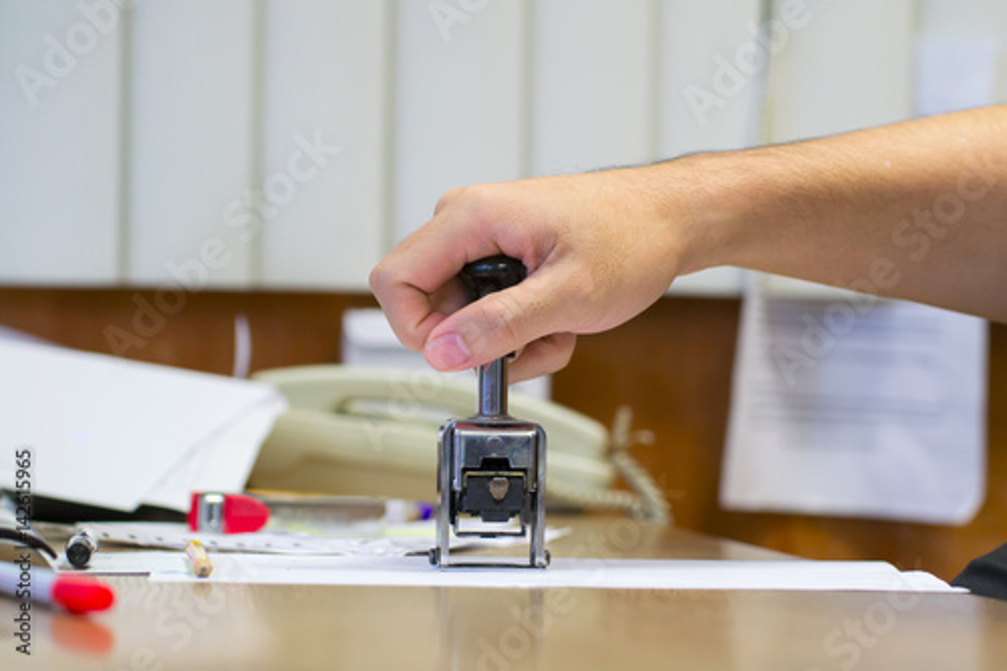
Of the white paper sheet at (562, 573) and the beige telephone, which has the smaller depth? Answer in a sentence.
It looks like the white paper sheet is nearer.
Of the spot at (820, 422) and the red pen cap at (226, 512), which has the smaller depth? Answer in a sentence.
It looks like the red pen cap at (226, 512) is nearer.
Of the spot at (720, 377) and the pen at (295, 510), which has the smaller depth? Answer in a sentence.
It looks like the pen at (295, 510) is nearer.
